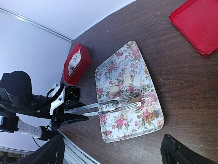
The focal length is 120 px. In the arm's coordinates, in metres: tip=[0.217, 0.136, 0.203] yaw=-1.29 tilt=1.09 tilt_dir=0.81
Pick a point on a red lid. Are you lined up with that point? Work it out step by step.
Red lid: at (199, 25)
Where the gripper would land if lowered straight down: (173, 132)
Gap right in the picture ≈ 0.152 m
Gap up in the picture ≈ 0.239 m
Picture right, in the arm's axes = (cos(yaw), sin(yaw)) = (cos(-1.29), sin(-1.29)) = (0.277, -0.961)
Picture up, in the arm's axes = (-sin(yaw), cos(yaw)) = (0.961, 0.277)
Move = gap right * picture right + gap up * picture up = 0.152 * (0.277, -0.961) + 0.239 * (0.961, 0.277) = (0.272, -0.080) m
Goal = tip + move = (0.217, 0.136) + (0.272, -0.080) = (0.489, 0.056) m
Length of the move = sqrt(0.272^2 + (-0.080)^2) = 0.284 m
Lined up (within 0.02 m)? 0.284 >= 0.02, so no
